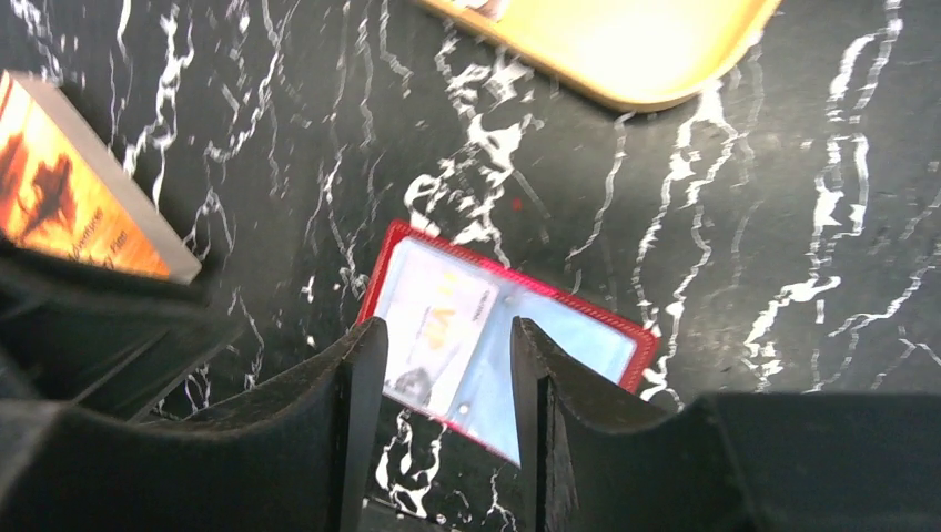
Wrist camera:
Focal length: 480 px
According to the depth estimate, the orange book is 323 millimetres from the camera.
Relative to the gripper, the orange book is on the left.
